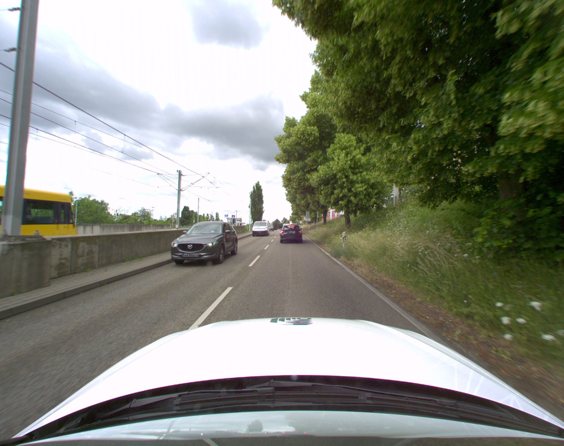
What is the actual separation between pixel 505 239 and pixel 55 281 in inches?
379

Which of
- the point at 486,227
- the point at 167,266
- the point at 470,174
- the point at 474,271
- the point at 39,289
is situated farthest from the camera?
the point at 167,266

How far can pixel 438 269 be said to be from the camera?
535 cm

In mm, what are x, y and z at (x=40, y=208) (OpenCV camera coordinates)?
(-11967, -692, 12785)

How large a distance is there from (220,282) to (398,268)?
4.70m

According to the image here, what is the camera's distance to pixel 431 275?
5111 mm

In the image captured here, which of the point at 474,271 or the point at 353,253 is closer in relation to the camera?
the point at 474,271

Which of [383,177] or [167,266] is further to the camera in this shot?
[167,266]

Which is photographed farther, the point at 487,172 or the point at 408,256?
the point at 408,256

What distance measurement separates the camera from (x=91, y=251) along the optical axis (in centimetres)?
775

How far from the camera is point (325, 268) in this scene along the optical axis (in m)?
8.37

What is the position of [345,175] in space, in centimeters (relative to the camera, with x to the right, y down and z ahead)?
(406, -297, 1587)

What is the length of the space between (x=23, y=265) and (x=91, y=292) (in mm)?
1330

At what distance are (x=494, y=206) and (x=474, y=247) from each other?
0.89 meters

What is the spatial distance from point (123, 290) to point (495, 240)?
790 centimetres

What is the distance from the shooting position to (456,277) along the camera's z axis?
16.2 feet

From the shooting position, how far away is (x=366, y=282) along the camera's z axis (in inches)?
252

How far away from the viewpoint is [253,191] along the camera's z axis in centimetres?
6393

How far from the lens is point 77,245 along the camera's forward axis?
23.8 feet

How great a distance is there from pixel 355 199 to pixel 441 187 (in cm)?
831

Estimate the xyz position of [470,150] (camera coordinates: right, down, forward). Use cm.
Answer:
(331, -126, 434)

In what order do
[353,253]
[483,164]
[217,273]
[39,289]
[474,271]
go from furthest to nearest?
[353,253], [217,273], [39,289], [474,271], [483,164]

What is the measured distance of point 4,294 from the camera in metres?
4.99
